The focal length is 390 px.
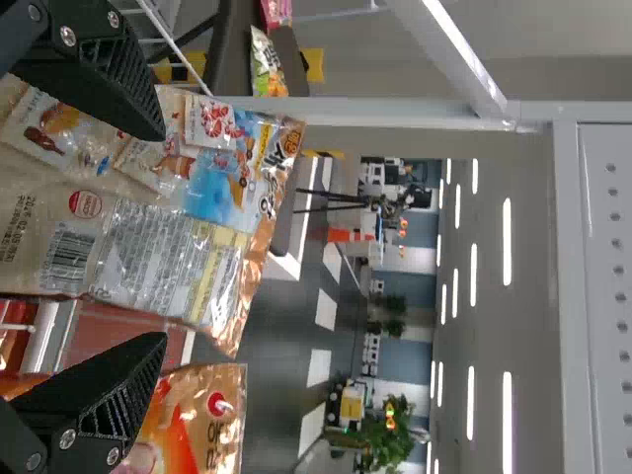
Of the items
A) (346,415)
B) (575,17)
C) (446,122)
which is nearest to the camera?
(446,122)

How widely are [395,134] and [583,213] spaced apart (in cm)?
181.5

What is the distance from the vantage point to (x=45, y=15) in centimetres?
9.3

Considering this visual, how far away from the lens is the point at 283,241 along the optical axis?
1451 millimetres

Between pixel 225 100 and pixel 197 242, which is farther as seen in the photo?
pixel 225 100

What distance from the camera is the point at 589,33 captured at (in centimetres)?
137.3

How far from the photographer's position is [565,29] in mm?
1393

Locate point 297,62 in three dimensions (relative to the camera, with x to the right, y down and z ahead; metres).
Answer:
(-0.085, -0.646, 1.453)

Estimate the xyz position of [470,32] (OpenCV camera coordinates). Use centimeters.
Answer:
(58.0, -78.6, 149.2)

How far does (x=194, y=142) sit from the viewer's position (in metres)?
0.227

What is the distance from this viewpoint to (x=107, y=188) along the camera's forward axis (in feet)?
0.675

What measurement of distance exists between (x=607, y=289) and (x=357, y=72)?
5.256ft

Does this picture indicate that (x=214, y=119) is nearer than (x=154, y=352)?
No

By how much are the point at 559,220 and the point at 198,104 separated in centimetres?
22.8

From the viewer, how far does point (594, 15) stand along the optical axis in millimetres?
1359

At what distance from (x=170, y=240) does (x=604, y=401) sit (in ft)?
0.821

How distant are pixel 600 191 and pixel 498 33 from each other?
1.522 m

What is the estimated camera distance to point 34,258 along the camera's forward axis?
0.630 feet

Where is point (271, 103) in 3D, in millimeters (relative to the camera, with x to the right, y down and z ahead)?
(-36, -97, 285)

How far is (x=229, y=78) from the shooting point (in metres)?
0.936

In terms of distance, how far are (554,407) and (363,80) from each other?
1617 millimetres

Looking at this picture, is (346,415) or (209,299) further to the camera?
(346,415)

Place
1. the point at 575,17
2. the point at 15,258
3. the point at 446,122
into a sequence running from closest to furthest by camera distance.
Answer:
the point at 15,258 < the point at 446,122 < the point at 575,17
